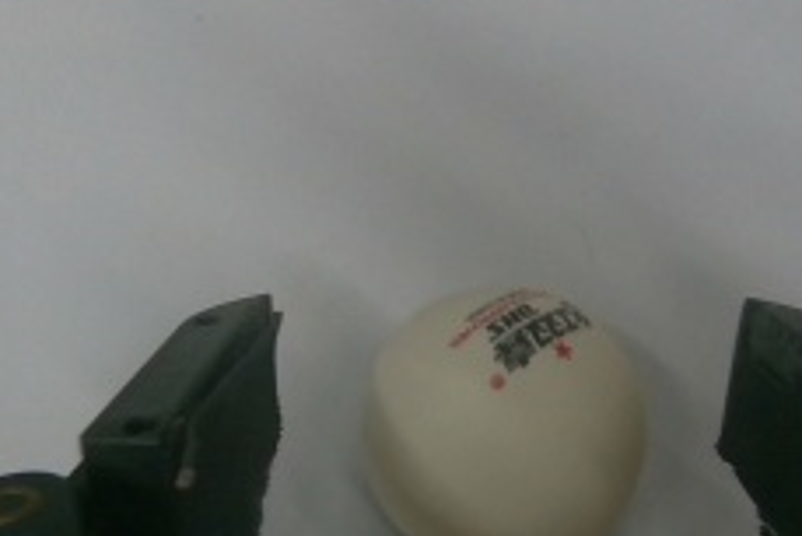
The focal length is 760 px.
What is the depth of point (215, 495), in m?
0.075
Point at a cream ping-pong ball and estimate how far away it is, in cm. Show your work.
Position in the image: (506, 401)
Opposite edges: (369, 430), (642, 430)
Span in the image = 642 - 369 = 273 px
Actual span ≈ 3.5 cm
Distance from the camera = focal length * actual span / span in the image = 760 * 3.5 / 273 = 9.7 cm
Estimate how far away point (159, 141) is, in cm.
14.6
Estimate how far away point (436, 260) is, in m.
0.138
